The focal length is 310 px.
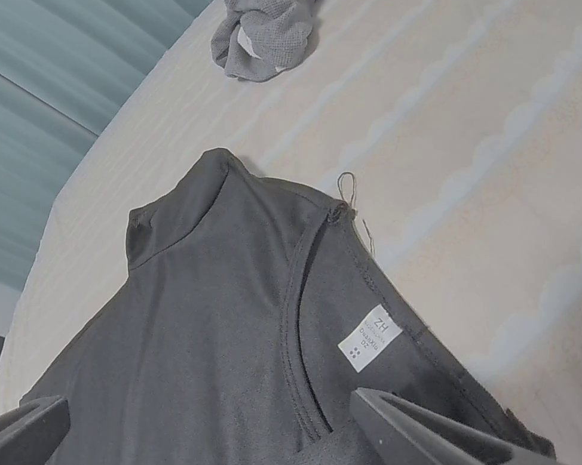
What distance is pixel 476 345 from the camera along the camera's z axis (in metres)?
0.132

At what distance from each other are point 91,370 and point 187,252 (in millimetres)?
198

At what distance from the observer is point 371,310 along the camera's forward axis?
167 millimetres

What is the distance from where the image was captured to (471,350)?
0.133m

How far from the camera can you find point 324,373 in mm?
162

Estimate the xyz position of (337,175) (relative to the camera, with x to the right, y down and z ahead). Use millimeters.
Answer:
(34, -41, 229)

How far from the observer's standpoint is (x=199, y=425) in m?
0.183

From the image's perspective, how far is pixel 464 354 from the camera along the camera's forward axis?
0.134 metres

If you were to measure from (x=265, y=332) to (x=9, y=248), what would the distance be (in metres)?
2.341

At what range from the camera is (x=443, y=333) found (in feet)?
0.471

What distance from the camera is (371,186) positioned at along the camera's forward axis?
20.8 cm

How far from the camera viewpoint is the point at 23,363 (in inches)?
19.58

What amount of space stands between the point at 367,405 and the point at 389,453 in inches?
0.64

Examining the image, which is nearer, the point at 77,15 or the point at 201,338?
the point at 201,338

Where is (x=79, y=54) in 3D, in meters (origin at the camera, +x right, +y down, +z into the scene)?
(-0.909, -0.844, 1.074)

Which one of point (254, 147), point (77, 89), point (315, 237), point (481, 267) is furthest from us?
point (77, 89)

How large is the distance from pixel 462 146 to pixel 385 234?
71 millimetres

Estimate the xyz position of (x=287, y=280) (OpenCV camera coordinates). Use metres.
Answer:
(-0.002, 0.031, 0.205)

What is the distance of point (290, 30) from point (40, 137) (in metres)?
1.594

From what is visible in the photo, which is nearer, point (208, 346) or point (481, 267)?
point (481, 267)

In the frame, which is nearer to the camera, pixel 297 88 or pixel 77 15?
pixel 297 88

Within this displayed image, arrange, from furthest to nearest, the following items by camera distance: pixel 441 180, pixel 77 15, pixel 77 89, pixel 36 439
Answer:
pixel 77 89 → pixel 77 15 → pixel 441 180 → pixel 36 439

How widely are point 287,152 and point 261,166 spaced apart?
0.096ft
